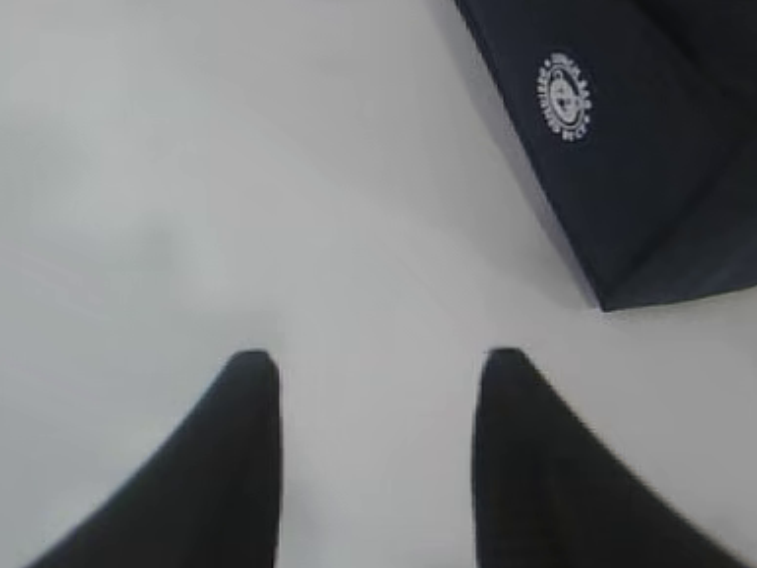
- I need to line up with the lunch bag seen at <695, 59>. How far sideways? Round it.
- Right 11 cm.
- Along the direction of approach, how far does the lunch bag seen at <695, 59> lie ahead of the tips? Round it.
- 21 cm.
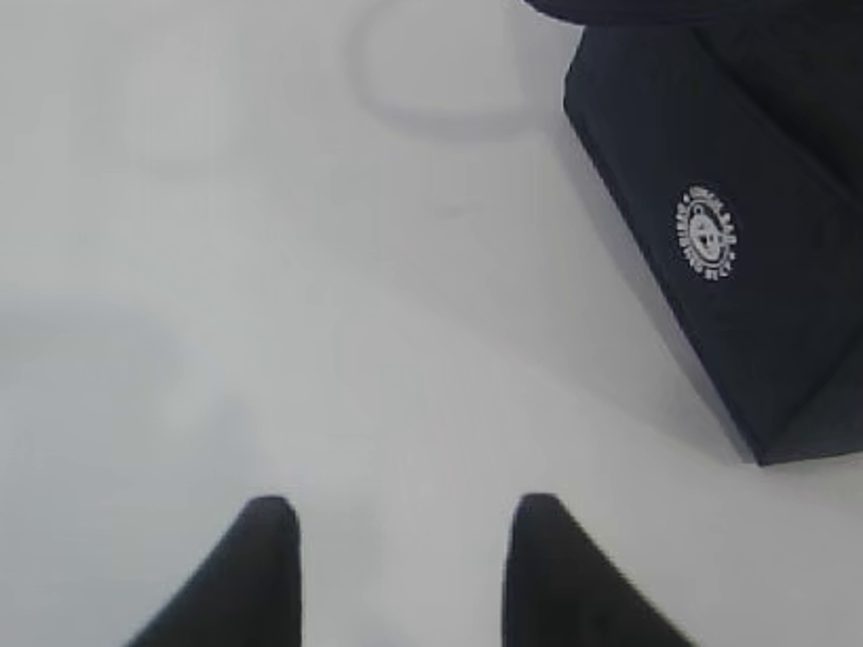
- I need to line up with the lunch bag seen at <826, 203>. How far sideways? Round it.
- Right 14 cm.
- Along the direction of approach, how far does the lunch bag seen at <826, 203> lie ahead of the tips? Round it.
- 22 cm.
